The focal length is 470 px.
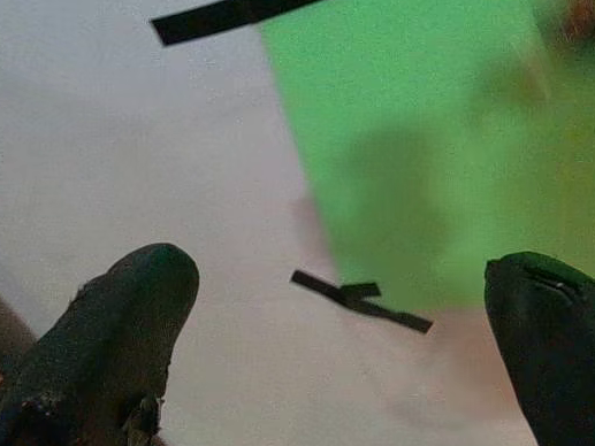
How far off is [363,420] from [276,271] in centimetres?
21.1

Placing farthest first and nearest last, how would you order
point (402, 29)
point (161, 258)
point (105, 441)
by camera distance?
point (402, 29), point (161, 258), point (105, 441)

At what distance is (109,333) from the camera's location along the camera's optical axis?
67 millimetres

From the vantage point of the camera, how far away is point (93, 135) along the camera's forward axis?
34.9 cm

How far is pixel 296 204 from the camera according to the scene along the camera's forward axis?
0.351 metres

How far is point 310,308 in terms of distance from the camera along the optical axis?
1.340 feet

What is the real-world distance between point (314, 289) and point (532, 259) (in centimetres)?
31.4

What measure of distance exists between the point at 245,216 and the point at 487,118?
0.607 ft

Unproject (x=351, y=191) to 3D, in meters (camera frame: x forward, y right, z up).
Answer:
(0.336, 0.039, 0.022)

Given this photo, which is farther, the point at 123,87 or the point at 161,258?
the point at 123,87

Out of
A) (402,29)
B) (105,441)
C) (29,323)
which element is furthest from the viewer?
(29,323)

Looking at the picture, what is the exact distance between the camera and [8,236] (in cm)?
42.3

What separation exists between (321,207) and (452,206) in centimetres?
9.3

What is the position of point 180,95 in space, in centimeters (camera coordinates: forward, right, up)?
(32.1, -7.9, 8.6)

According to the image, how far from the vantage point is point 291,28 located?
28.3 cm

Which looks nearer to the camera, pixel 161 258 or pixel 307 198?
pixel 161 258

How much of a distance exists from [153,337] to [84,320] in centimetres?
1.3

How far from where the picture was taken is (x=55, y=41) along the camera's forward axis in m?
0.314

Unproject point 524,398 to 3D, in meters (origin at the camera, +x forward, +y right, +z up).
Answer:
(0.080, 0.039, -0.031)

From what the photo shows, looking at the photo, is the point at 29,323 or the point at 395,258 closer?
the point at 395,258

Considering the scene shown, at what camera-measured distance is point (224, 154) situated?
33.9 centimetres

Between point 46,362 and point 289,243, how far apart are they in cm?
31.2

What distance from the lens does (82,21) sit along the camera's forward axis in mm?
303
